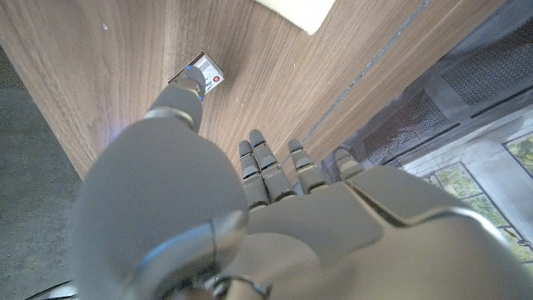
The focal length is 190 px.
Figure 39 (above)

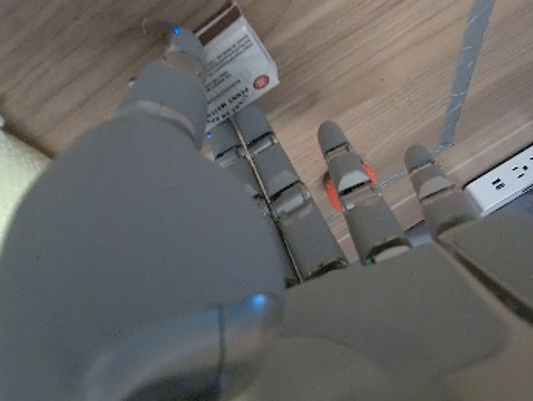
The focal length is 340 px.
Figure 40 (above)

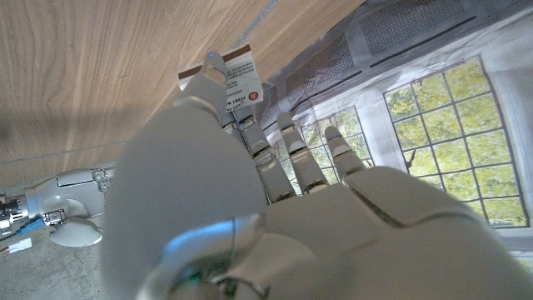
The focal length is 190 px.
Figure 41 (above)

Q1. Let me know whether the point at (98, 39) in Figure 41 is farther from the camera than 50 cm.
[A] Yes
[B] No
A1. B

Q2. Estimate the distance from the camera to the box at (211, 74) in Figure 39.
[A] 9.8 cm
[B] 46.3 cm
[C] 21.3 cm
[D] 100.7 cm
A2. C

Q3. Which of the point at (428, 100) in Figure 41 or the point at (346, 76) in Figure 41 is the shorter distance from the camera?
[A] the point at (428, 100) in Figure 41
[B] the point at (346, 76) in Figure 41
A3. A

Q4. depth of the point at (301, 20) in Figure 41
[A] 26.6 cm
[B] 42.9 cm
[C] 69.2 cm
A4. B

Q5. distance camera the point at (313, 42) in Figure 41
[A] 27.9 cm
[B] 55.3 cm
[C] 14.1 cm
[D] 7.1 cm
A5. B

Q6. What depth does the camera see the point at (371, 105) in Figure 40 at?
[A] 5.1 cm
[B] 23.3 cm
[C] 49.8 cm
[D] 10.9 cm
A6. B

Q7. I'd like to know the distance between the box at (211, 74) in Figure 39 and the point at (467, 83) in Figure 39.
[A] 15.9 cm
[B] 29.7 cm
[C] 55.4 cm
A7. C

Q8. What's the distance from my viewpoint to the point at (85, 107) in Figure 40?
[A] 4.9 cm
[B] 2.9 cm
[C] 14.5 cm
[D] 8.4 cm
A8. C

